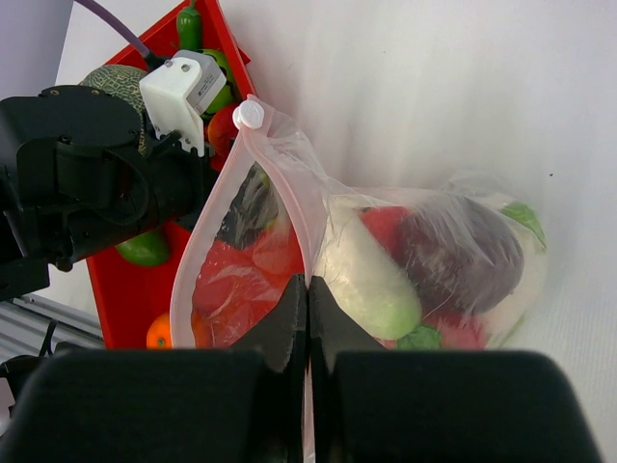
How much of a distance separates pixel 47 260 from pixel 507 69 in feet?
1.461

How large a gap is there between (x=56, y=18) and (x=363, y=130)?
65.1 centimetres

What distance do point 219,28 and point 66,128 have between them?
0.303 metres

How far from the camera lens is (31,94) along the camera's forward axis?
0.674m

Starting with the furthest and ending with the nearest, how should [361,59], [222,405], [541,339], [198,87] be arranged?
[361,59]
[541,339]
[198,87]
[222,405]

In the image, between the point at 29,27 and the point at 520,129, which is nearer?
the point at 520,129

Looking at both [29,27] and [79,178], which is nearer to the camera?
[79,178]

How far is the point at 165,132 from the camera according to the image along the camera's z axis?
0.308 metres

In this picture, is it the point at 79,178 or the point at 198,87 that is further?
the point at 198,87

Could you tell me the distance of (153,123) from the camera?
30.8 centimetres

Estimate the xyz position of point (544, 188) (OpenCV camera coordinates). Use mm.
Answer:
(228, -46, 367)

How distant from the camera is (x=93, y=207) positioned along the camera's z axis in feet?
0.781

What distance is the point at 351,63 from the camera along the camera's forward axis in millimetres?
458

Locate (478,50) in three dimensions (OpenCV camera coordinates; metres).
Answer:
(0.180, -0.200, 0.404)

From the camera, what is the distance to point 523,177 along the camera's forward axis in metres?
0.375

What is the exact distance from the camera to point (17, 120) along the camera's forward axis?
0.623ft

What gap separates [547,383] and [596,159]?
0.415 meters

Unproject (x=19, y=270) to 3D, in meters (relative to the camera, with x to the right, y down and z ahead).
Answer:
(-0.177, 0.021, 0.226)

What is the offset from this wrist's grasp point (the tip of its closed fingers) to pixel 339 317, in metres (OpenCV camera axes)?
(0.009, 0.003, -0.048)

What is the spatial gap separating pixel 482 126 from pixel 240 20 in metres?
0.363

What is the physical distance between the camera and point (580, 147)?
360mm

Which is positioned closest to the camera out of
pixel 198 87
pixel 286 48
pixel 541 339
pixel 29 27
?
pixel 198 87

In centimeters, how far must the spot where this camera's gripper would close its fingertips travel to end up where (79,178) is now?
15.7

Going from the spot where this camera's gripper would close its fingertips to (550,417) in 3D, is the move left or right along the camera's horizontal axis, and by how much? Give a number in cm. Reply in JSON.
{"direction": "right", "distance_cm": 2.1}

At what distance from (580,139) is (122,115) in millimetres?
398

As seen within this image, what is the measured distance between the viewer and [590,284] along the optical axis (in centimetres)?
34.5

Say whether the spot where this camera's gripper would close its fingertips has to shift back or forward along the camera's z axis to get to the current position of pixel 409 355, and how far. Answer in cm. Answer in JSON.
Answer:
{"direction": "back", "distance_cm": 11.5}
